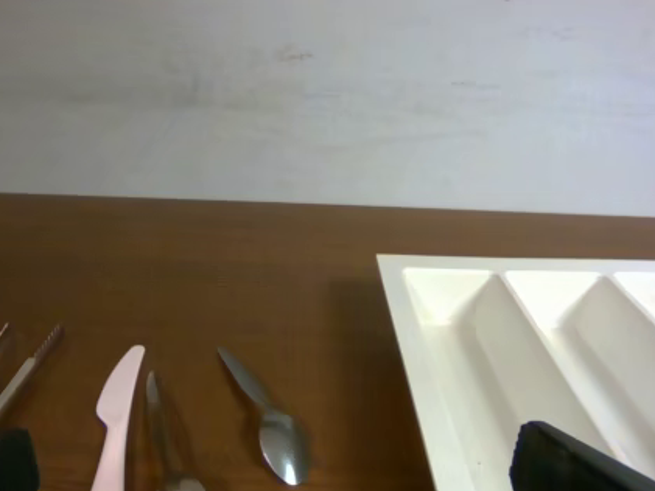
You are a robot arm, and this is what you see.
[request] Which side, right or left, should the arm veer to avoid clipping the tray near (x=613, y=348)?
[reply] Left
[request] Which border of the image, left or right, is farther from the tray near (x=613, y=348)?
[reply] Left
